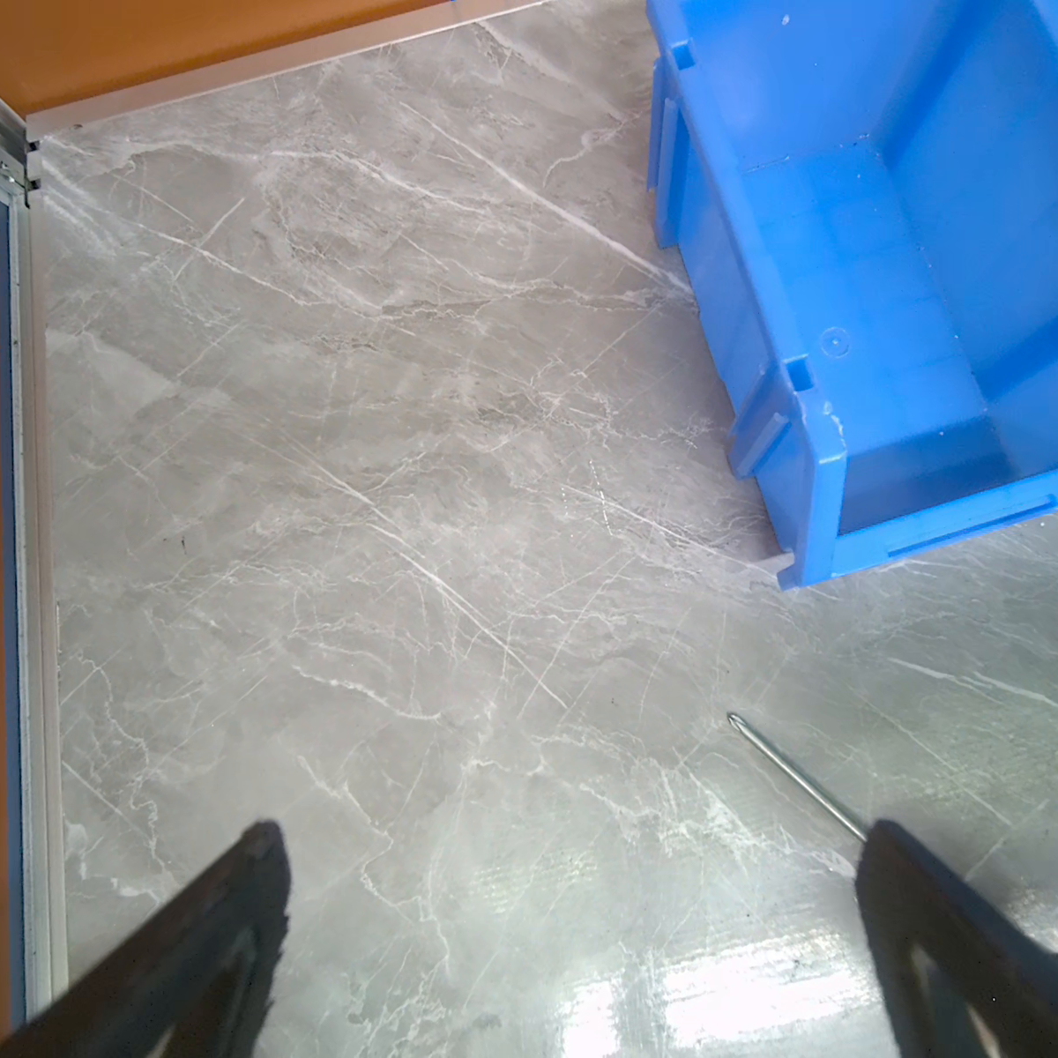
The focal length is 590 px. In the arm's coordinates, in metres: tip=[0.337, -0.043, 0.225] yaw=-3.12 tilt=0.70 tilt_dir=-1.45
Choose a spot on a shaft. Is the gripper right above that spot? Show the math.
Shaft: at (796, 777)
Spot straight below the gripper: (608, 728)
Offset right in the picture: about 0.093 m
Offset up in the picture: about -0.022 m
Picture right, in the arm's axes = (cos(yaw), sin(yaw)) = (cos(-3.12), sin(-3.12)) = (-1.000, -0.022)
Picture up, in the arm's axes = (-sin(yaw), cos(yaw)) = (0.022, -1.000)
Move = offset right * picture right + offset up * picture up = 0.093 * (-1.000, -0.022) + (-0.022) * (0.022, -1.000) = (-0.093, 0.020) m
Goal = tip + move = (0.337, -0.043) + (-0.093, 0.020) = (0.244, -0.023) m
Length of the move = sqrt((-0.093)^2 + 0.020^2) = 0.095 m
Lined up (within 0.02 m)? 0.095 >= 0.02, so no
